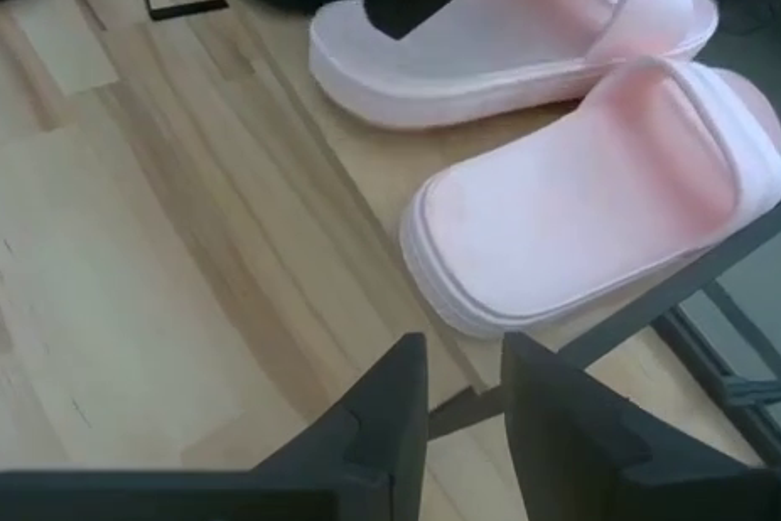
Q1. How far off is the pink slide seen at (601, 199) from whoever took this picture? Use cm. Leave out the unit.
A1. 25.5

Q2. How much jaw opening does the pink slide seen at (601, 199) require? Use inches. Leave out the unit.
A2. 3.4

